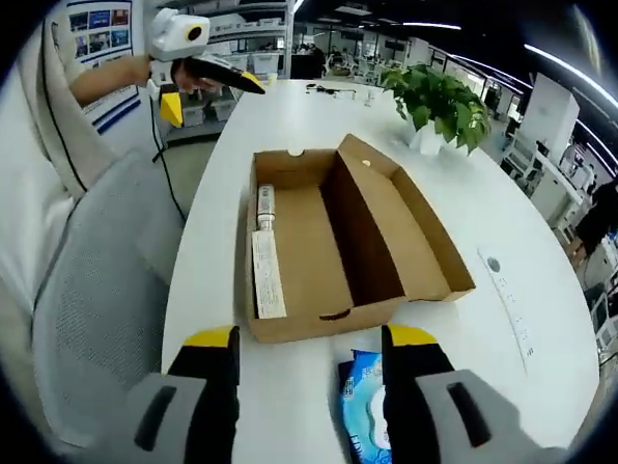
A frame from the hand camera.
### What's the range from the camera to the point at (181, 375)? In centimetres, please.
Somewhere near 6 cm.

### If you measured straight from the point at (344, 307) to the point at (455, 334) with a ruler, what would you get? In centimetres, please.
roughly 18 cm

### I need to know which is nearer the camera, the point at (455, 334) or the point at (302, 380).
The closer one is the point at (302, 380).

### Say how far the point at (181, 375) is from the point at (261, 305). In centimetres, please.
Estimated: 15 cm.

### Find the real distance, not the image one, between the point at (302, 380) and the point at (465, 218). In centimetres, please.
Just about 48 cm.

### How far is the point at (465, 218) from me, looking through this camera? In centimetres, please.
Approximately 42 cm.

